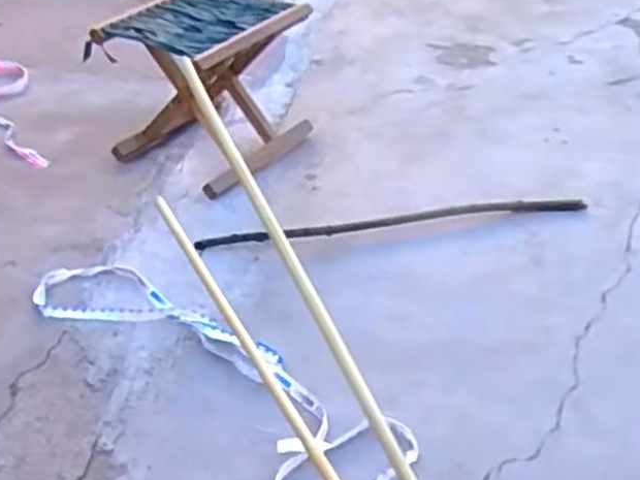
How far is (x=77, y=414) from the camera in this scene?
3.207 ft

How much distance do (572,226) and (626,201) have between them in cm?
11.2

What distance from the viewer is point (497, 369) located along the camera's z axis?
1.03 metres

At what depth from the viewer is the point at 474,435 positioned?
949mm

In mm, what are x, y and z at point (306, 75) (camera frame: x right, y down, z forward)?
(-33, -355, 1681)

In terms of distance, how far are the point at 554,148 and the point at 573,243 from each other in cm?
26.3

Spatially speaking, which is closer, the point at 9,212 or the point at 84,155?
the point at 9,212

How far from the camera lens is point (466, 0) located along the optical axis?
197.1cm

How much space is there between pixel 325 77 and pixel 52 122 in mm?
589

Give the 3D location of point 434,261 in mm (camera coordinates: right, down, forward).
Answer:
(171, 33, 1194)

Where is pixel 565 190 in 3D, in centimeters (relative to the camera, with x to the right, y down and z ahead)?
(40.7, -8.2, 133.6)

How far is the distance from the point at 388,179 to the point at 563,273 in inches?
13.79

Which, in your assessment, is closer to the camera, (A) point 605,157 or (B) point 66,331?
(B) point 66,331

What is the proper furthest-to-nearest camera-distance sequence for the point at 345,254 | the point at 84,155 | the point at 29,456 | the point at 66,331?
the point at 84,155 → the point at 345,254 → the point at 66,331 → the point at 29,456

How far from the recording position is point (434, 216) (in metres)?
1.30

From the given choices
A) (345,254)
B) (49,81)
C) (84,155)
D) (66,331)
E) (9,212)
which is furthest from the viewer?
(49,81)

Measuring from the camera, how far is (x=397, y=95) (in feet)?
5.29

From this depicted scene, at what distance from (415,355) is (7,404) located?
0.54 metres

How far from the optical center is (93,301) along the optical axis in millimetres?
1139

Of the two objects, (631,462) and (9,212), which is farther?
(9,212)

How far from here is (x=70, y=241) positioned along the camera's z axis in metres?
1.27

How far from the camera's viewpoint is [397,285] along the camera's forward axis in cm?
114.0

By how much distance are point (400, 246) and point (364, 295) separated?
5.86 inches
